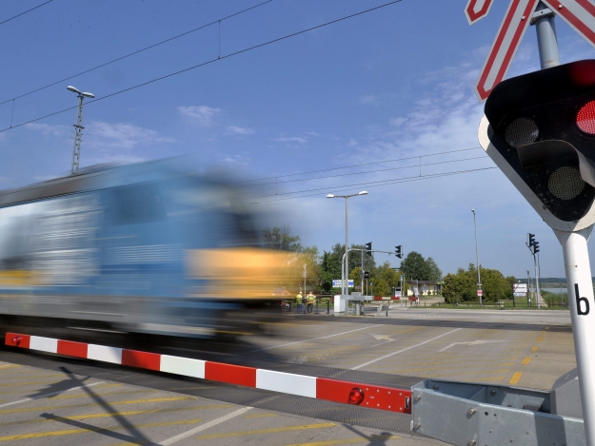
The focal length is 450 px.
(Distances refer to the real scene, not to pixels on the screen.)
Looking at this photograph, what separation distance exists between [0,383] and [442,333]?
13.6 meters

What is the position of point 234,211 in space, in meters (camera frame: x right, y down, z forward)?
(-1.10, -0.20, 7.91)

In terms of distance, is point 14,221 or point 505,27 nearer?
point 505,27

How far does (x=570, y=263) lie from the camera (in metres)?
1.75

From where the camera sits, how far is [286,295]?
8.30 metres

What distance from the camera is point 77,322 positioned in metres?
8.07

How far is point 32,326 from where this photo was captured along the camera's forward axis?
9042mm

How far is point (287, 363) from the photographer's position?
8.93m

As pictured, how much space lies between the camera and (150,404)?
19.8ft

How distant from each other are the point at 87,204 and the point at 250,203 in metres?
2.94

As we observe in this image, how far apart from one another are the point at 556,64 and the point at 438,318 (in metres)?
26.5

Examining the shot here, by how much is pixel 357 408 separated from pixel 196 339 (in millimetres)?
2540

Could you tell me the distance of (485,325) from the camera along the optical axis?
19.9 metres

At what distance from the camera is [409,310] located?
127 ft

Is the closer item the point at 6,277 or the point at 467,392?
the point at 467,392

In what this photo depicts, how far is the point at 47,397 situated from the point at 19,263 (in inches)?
154

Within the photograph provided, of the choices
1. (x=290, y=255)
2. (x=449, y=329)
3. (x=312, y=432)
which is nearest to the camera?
(x=312, y=432)

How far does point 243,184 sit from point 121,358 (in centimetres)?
474

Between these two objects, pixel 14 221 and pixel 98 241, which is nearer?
pixel 98 241

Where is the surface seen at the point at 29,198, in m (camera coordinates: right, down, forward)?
(-5.54, -0.51, 9.42)

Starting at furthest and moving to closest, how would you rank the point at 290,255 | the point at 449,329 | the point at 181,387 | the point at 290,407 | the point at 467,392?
1. the point at 449,329
2. the point at 290,255
3. the point at 181,387
4. the point at 290,407
5. the point at 467,392

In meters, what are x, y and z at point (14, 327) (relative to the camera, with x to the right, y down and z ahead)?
(-5.97, 2.21, 9.61)

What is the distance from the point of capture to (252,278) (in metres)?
7.60
